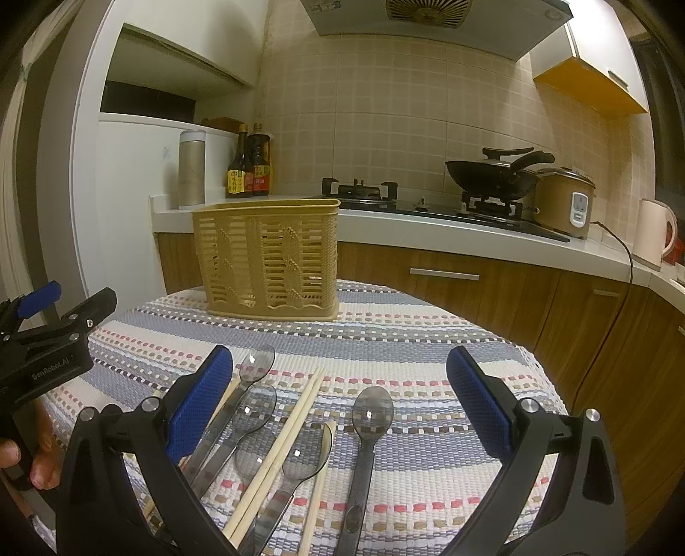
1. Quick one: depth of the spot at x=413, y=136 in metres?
approximately 0.906 m
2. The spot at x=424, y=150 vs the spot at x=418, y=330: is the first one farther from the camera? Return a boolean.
true
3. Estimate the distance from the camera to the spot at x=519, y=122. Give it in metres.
approximately 0.789 m
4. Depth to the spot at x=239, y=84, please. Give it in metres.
approximately 0.825 m
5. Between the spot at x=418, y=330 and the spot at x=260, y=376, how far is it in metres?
approximately 0.194 m
